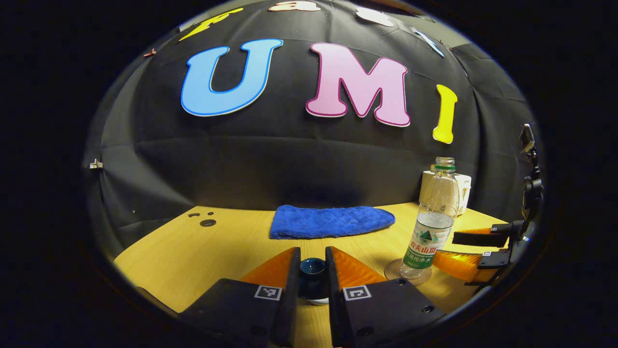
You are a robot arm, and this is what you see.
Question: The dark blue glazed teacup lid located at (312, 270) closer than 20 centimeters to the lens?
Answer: Yep.

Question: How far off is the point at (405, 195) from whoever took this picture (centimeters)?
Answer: 50.7 centimeters.

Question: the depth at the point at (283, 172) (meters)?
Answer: 0.432 meters.

